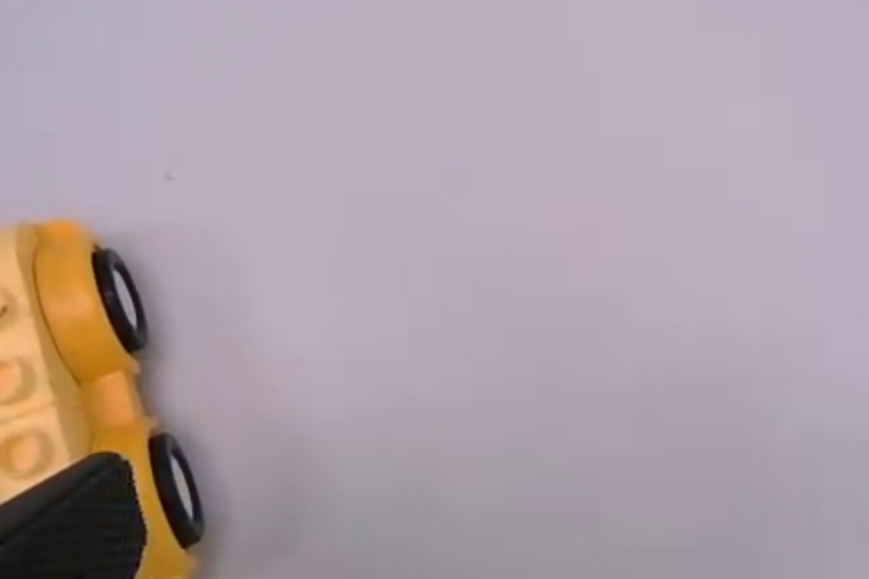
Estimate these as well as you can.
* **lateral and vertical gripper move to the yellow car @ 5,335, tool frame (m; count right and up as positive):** -0.106, -0.023
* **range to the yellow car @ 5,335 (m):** 0.163
